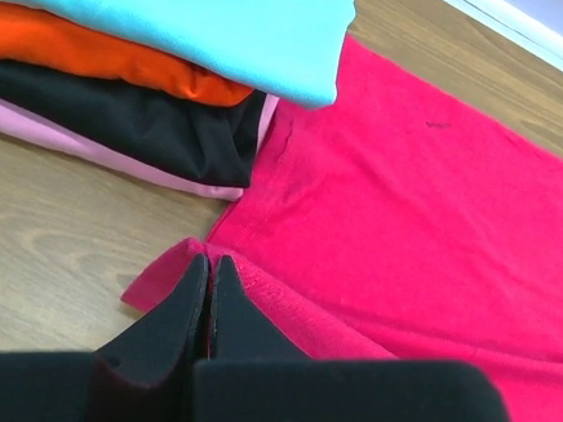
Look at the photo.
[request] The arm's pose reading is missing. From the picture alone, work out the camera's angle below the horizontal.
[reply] approx. 64°
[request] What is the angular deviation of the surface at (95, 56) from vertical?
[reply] approx. 20°
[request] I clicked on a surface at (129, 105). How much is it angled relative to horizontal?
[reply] approx. 14°
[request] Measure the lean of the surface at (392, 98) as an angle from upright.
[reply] approx. 89°
